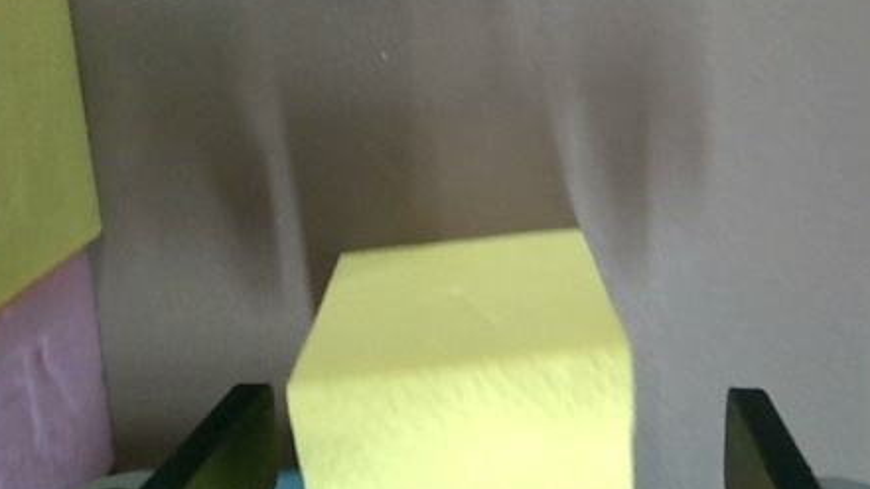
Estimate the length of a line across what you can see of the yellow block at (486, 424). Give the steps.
True span ≈ 5.6 cm
Endpoints: (295, 434), (631, 417)
Span in the image = √((631 − 295)² + (434 − 417)²) = 336 px
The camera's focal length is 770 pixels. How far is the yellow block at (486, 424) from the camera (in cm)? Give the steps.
Distance = focal length × true span ÷ span in the image = 770 × 5.6 ÷ 336 = 12.8 cm
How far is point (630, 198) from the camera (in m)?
0.193
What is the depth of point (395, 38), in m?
0.178
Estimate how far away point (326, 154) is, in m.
0.182
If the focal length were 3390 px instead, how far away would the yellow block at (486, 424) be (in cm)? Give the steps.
Distance = focal length × true span ÷ span in the image = 3390 × 5.6 ÷ 336 = 56.5 cm
